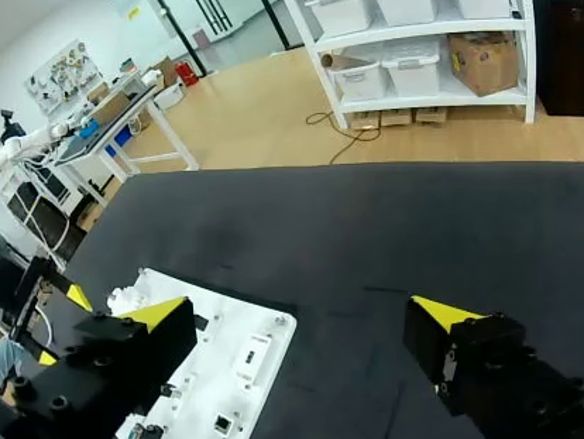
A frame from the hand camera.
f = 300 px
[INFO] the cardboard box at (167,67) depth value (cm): 339.3
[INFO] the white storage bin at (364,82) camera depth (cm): 149.0
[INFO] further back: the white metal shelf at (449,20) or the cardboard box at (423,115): cardboard box
